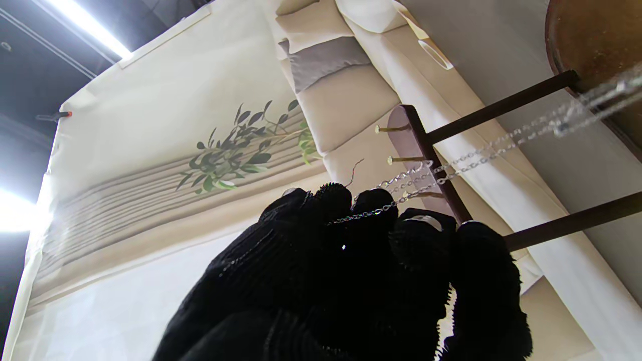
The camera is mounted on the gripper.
**Work out how far point column 455, row 52 is from the camera's viewpoint. Use mm.**
about 557 millimeters

**Can you measure point column 583, row 307 to point column 103, row 167? Use mm.**
about 1048 millimeters

**How far back from the lens is point column 302, row 31? Use mm.**
about 784 millimeters

**Distance to point column 103, row 167 exceeds distance to point column 583, row 307 by how much? Use mm.**
about 448 millimeters

**Along the viewing direction, how far away is point column 516, row 170? Use mm.**
about 433 millimeters

